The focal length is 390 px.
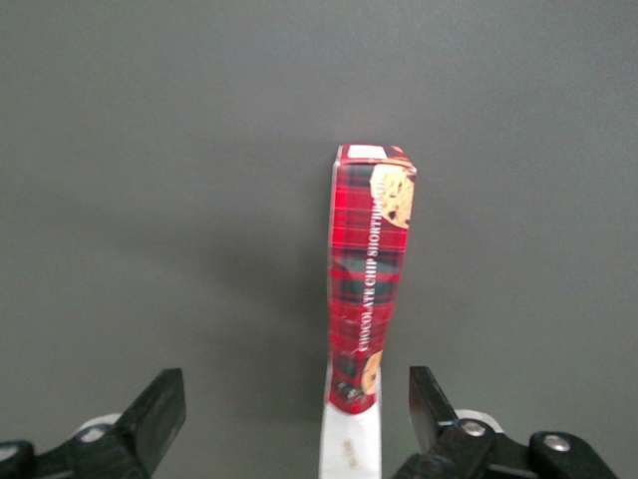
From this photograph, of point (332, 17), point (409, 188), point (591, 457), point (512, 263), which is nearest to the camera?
point (591, 457)

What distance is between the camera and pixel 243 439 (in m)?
0.37

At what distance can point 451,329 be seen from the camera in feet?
1.07

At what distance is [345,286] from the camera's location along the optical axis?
0.22m

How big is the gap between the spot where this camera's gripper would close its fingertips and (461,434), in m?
0.08

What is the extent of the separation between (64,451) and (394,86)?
0.26 m

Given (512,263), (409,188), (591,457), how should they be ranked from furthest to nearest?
(512,263) → (409,188) → (591,457)

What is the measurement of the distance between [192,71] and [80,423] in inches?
13.55

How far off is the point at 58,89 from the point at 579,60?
1.186 ft

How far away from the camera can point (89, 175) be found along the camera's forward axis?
11.63 inches

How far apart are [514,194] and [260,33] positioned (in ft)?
0.70

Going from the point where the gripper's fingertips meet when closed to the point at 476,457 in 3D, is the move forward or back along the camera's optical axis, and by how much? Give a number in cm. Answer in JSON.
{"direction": "back", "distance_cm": 7.2}

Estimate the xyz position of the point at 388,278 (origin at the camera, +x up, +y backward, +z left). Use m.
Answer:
(-0.019, -0.212, -0.036)

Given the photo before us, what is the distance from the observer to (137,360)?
34.8cm

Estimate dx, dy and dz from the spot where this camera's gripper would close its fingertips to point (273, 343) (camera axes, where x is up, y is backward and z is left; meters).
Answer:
(-0.034, -0.174, 0.030)

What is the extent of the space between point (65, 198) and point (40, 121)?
0.189 ft

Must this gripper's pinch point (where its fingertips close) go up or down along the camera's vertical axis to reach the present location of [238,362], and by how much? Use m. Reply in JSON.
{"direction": "down", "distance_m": 0.053}

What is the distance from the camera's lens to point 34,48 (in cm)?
26.8

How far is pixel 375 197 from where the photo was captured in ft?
0.65

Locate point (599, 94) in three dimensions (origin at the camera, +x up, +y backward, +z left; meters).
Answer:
(0.103, -0.262, -0.190)

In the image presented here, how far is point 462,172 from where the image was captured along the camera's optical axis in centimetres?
28.2

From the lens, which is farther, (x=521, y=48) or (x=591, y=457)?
(x=521, y=48)

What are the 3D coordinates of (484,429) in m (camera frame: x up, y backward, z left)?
(-0.049, -0.102, -0.043)

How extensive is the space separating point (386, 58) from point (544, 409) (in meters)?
0.33

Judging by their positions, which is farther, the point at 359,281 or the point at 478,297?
the point at 478,297

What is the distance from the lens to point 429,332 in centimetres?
32.8
